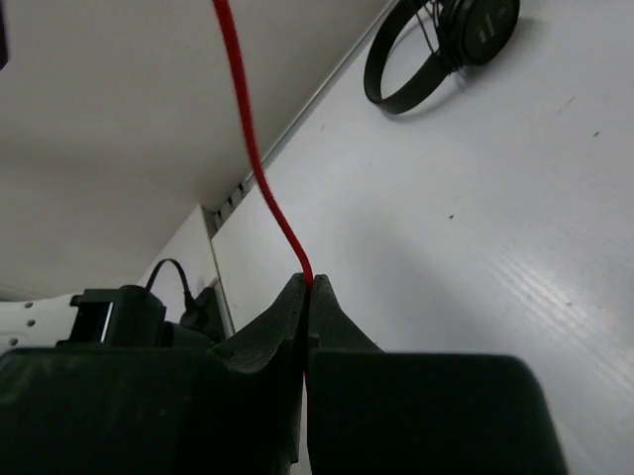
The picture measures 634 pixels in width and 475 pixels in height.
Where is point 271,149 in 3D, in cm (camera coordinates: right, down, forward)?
(-8.6, -13.6, 62.6)

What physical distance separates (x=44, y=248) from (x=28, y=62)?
0.28 metres

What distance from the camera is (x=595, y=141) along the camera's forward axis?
0.850 feet

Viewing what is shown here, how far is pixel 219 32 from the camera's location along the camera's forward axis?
1.732ft

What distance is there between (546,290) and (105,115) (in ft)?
1.87

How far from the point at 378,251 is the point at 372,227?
2.9cm

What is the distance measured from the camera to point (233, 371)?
4.2cm

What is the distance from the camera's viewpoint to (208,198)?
2.161 ft

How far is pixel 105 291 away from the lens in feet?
1.20

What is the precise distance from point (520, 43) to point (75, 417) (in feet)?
1.33

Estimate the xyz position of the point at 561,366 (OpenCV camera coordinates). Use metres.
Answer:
(0.134, 0.075, 0.220)

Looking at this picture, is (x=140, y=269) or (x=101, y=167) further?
(x=140, y=269)

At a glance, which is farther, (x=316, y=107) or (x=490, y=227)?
(x=316, y=107)

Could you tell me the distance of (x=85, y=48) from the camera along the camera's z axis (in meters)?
0.49

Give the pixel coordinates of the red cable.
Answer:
(248,129)

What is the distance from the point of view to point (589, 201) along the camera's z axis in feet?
0.81

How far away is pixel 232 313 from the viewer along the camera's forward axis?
18.59 inches

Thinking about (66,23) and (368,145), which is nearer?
(368,145)
